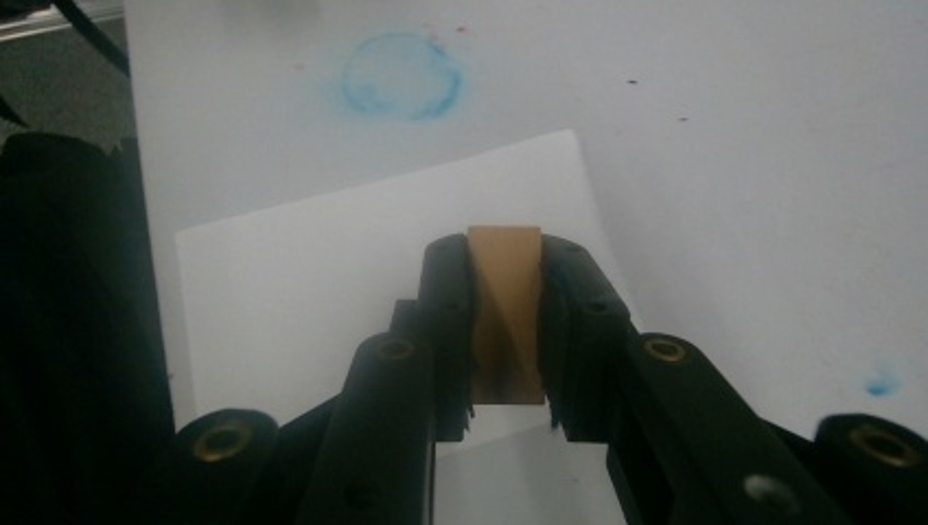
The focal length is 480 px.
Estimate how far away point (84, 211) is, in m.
0.190
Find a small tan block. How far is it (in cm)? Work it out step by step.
Pixel: (504, 318)
Endpoints: (504, 225), (506, 403)
Span in the image = √((506 − 504)² + (403 − 225)²) = 178 px
Actual span ≈ 3.6 cm
Distance from the camera = focal length × actual span ÷ span in the image = 480 × 3.6 ÷ 178 = 9.7 cm
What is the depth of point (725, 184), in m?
0.186
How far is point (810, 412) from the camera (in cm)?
15.7
